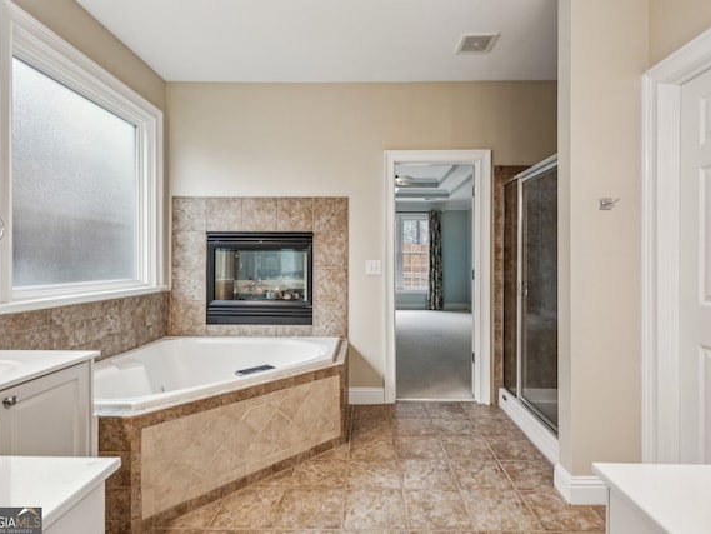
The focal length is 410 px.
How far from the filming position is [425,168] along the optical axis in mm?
6166

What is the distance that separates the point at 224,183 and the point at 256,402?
1876 mm

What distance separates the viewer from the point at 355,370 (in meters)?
3.31

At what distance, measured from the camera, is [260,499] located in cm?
198

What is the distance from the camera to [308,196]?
329 centimetres

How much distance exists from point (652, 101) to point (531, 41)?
1.08 m

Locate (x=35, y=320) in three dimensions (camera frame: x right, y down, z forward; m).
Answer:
(-1.54, 0.26, 1.98)

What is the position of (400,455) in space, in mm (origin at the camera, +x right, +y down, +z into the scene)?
(269, 1122, 2410)

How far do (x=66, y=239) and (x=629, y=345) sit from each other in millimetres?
3039

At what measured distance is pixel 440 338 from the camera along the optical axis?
611cm

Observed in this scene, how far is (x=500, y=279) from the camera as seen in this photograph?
3244 millimetres

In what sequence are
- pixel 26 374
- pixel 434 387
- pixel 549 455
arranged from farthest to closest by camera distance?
pixel 434 387
pixel 549 455
pixel 26 374

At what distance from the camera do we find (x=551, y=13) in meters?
2.33

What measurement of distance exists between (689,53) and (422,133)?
1.83m

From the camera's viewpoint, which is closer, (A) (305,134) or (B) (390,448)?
(B) (390,448)

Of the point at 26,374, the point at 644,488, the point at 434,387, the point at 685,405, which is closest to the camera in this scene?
the point at 644,488

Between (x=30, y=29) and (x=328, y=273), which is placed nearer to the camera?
(x=30, y=29)

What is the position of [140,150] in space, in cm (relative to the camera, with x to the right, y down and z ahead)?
(-160, -87, 306)

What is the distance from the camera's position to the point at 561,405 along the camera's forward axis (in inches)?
80.2

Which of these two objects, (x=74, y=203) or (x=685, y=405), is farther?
(x=74, y=203)

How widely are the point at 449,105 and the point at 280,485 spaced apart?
2918 millimetres

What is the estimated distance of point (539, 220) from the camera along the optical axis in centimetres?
263

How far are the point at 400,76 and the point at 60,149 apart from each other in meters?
2.33
